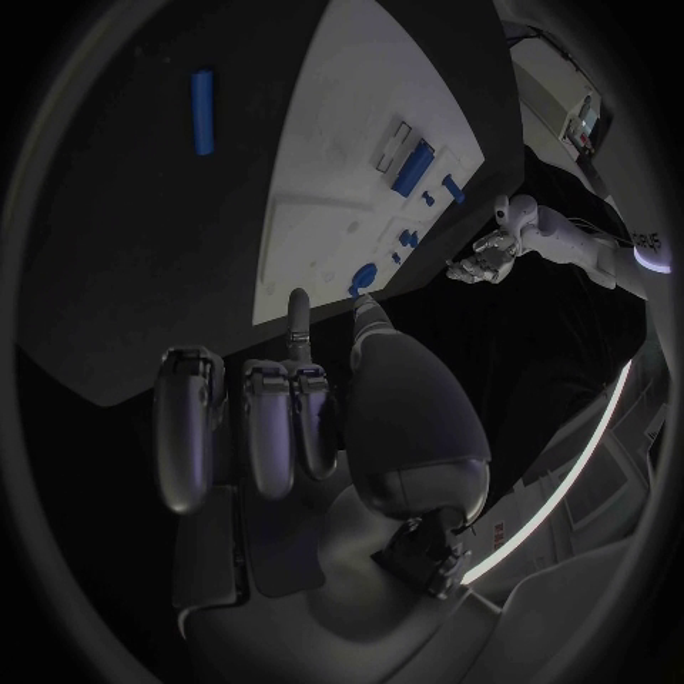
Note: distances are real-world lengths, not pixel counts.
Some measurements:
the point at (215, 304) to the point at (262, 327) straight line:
12.8 cm.
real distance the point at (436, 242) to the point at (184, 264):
58.8 cm.
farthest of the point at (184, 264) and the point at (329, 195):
The point at (329, 195).
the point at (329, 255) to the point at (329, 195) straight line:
9.8 cm.
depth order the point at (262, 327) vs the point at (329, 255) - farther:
The point at (262, 327).
